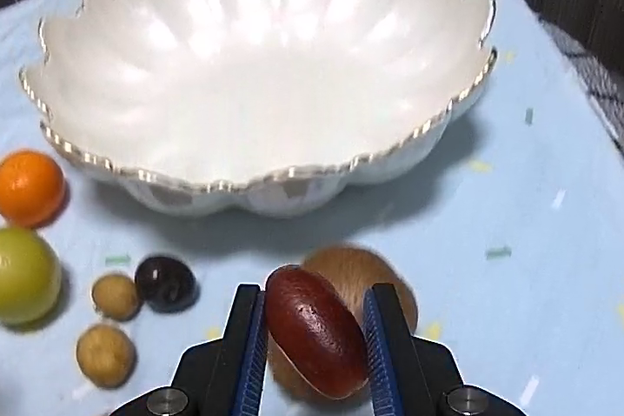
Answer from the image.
d(the white scalloped bowl at (x=260, y=72), the dark red oblong fruit at (x=313, y=327)): 27.7 centimetres.
longest extent of the dark red oblong fruit at (x=313, y=327): 3.1 centimetres.
the dark red oblong fruit at (x=313, y=327) width: 1.6 centimetres.
closer one (the dark red oblong fruit at (x=313, y=327), the white scalloped bowl at (x=260, y=72)): The dark red oblong fruit.
